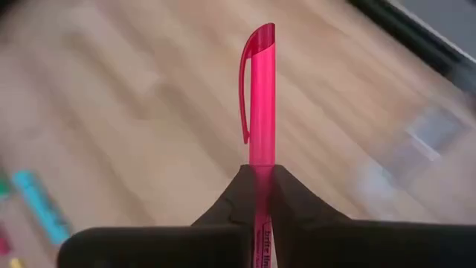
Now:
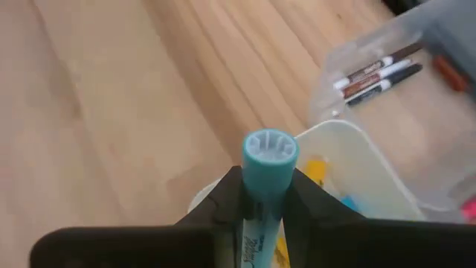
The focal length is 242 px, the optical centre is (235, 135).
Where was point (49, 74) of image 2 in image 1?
[120, 206]
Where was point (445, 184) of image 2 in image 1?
out of view
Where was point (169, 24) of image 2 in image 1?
[202, 131]
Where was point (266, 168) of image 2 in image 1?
moved
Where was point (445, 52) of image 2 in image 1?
out of view
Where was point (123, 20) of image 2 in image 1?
[161, 137]
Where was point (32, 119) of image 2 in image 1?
hidden
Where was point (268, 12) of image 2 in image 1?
[288, 91]
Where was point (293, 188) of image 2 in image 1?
on the gripper
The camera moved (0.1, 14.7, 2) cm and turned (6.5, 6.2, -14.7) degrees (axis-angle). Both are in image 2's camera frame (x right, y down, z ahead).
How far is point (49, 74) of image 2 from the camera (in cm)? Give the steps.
Same point in image 1: (120, 206)
Lens distortion: small
With the camera's turn undone = (120, 206) rotated by (-6.5, -6.2, 14.7) degrees = (62, 204)
Disparity in y = 204 - 74 = 130 px
Pixels from centre = 204 - 135 = 69 px
Depth = (focal length * move down - pixels from centre * move ahead) / disparity = (242 * 14.7 - 69 * 2) / 130 = (3557.4 - 138) / 130 = 3419.4 / 130 = 26.3 cm
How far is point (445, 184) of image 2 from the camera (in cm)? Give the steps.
Same point in image 1: out of view, so can't triangulate
Estimated depth: about 23.9 cm
